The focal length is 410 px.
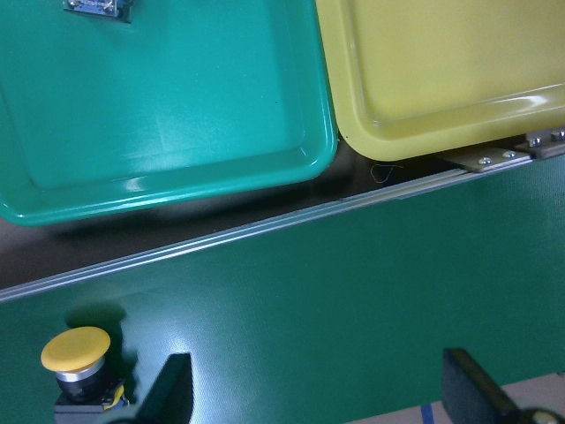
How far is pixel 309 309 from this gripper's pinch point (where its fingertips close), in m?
0.103

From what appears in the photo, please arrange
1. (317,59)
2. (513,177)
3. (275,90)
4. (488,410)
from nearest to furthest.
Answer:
(488,410) < (513,177) < (317,59) < (275,90)

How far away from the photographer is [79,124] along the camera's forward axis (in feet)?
0.973

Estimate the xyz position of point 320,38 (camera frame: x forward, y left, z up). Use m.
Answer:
(0.260, -0.023, 0.110)

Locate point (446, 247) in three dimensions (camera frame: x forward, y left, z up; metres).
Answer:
(0.253, -0.100, -0.022)

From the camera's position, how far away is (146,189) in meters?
0.293

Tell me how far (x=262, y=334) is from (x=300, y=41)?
7.61 inches

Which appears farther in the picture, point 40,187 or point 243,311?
point 40,187

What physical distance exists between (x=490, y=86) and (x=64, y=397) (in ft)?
1.171

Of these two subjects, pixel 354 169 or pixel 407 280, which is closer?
pixel 407 280

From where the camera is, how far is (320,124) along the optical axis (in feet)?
0.914

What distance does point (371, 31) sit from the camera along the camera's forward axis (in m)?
0.280

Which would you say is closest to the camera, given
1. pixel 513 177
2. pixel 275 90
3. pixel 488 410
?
pixel 488 410

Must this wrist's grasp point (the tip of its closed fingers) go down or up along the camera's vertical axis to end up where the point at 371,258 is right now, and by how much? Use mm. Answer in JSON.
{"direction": "up", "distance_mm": 29}

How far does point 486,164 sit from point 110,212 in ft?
0.815

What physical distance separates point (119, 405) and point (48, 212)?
14.1cm

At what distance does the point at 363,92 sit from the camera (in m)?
0.290

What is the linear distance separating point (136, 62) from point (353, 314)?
0.741ft

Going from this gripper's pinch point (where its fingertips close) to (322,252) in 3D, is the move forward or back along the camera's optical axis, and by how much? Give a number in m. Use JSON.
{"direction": "forward", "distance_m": 0.093}

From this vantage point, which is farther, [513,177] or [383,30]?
[383,30]

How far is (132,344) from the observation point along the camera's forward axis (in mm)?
269

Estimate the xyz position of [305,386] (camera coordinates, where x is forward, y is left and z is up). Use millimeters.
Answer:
(277, -15, -118)

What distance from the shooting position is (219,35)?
0.923 ft

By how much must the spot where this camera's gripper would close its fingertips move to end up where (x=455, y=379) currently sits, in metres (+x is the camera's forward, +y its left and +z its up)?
(-0.027, -0.044, 0.003)

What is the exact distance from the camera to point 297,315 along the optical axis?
264mm

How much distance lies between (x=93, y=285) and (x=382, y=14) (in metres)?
0.260

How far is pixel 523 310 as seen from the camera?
10.38 inches
